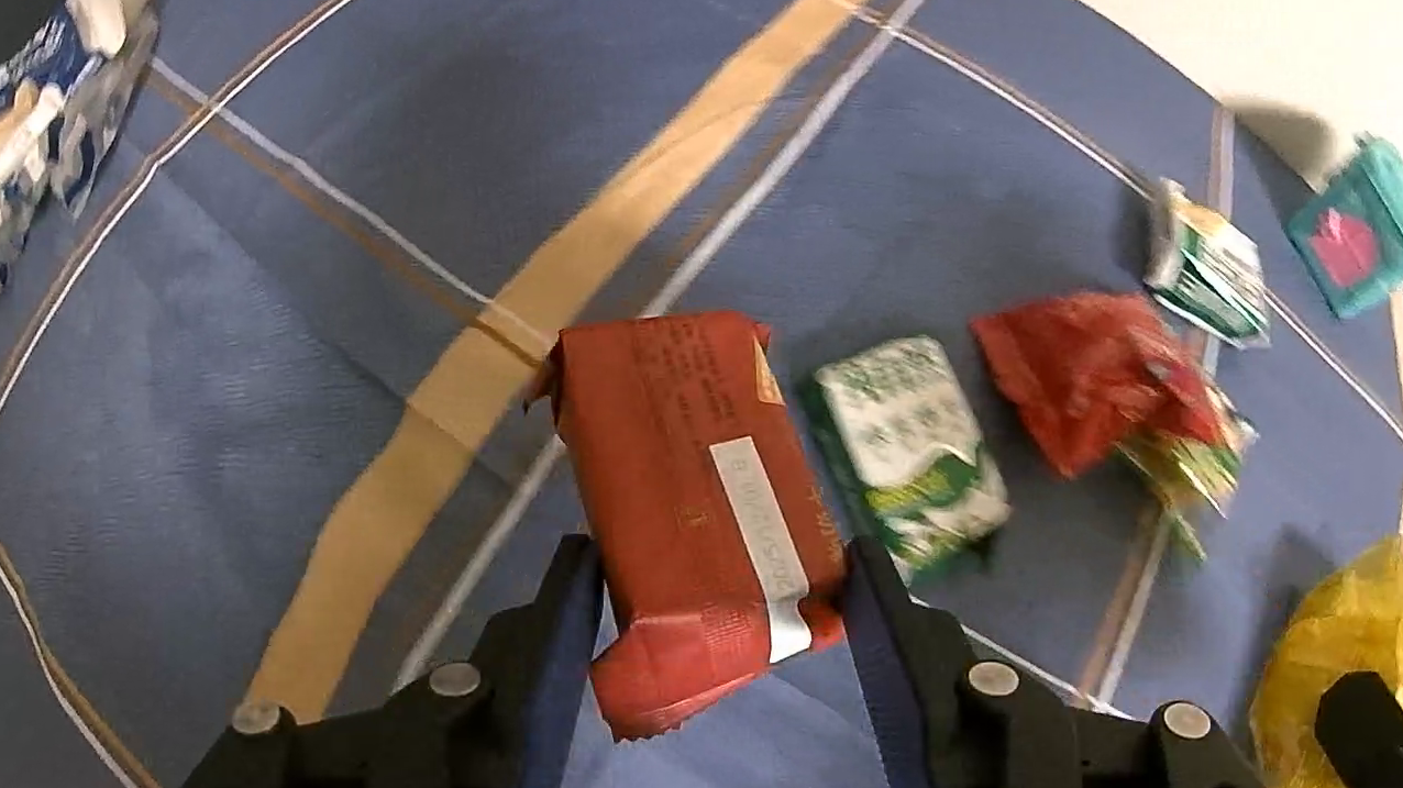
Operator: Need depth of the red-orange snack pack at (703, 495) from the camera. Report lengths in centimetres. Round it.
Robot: It's roughly 12 centimetres from the lens.
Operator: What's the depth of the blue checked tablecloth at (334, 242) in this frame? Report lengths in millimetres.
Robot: The depth is 210 millimetres.
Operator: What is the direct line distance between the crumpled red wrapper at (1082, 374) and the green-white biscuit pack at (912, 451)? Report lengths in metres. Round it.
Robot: 0.07 metres
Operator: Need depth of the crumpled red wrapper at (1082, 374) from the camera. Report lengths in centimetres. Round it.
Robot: Depth: 19 centimetres.
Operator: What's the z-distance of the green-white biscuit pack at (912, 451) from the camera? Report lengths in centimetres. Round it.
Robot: About 18 centimetres from the camera.
